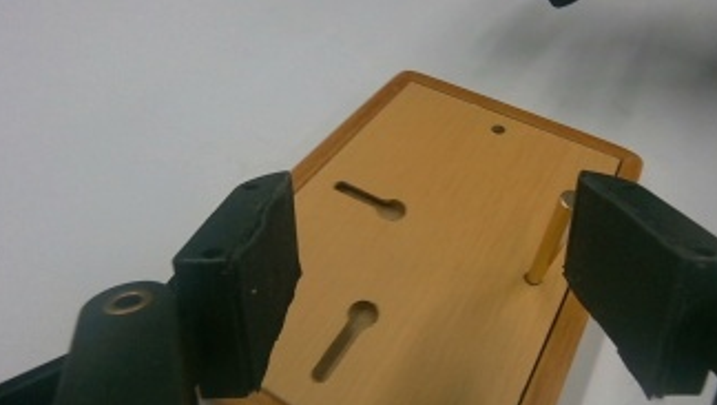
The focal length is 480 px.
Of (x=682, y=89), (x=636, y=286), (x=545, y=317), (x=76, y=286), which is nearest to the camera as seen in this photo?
(x=636, y=286)

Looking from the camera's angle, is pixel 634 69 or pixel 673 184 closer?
pixel 673 184

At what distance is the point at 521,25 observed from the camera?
0.325 meters

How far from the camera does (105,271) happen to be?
197mm

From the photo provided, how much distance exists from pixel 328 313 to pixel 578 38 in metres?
0.262

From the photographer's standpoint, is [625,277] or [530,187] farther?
[530,187]

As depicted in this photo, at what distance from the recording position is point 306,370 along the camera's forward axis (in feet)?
0.501

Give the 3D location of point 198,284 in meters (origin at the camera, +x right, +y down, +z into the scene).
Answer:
(-0.025, 0.013, 0.076)

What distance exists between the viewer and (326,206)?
19.7 centimetres

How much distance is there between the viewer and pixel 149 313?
0.072 meters

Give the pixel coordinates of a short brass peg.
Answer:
[549, 242]

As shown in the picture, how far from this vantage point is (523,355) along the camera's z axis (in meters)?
0.155

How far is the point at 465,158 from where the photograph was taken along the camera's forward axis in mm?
214

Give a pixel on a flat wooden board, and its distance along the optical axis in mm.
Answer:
(454, 184), 202 mm

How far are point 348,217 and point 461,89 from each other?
4.08 inches

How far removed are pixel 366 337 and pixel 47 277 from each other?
0.129m

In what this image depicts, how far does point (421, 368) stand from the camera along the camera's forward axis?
15.3 cm

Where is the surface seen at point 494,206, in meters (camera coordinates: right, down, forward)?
(0.056, 0.002, 0.194)

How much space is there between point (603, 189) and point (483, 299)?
0.274 ft
